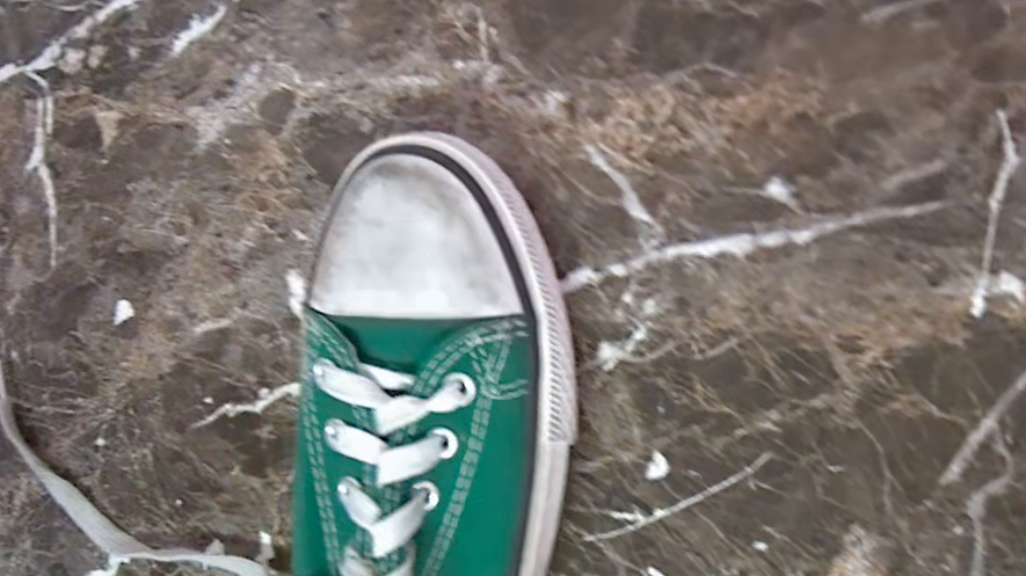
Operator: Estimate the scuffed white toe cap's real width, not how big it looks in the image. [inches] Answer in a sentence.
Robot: Edge to edge, the scuffed white toe cap spans 2.2 inches.
